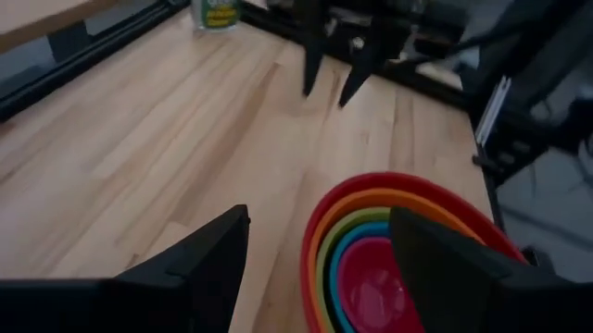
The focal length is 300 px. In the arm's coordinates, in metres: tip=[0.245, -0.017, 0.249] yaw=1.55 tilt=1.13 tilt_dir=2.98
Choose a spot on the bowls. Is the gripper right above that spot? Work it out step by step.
Bowls: at (372, 268)
Going straight down, the gripper lands: below the image
Error right in the image: about 0.138 m
Error up in the image: about 0.096 m
Image right, in the arm's axes = (cos(yaw), sin(yaw)) = (cos(1.55), sin(1.55)) = (0.021, 1.000)
Image up, in the arm's axes = (-sin(yaw), cos(yaw)) = (-1.000, 0.021)
Move = error right * image right + error up * image up = 0.138 * (0.021, 1.000) + 0.096 * (-1.000, 0.021) = (-0.093, 0.140) m
New position = tip + move = (0.245, -0.017) + (-0.093, 0.140) = (0.152, 0.123) m
Distance to move = sqrt((-0.093)^2 + 0.140^2) = 0.168 m
Lined up (within 0.02 m)? 0.168 >= 0.02, so no
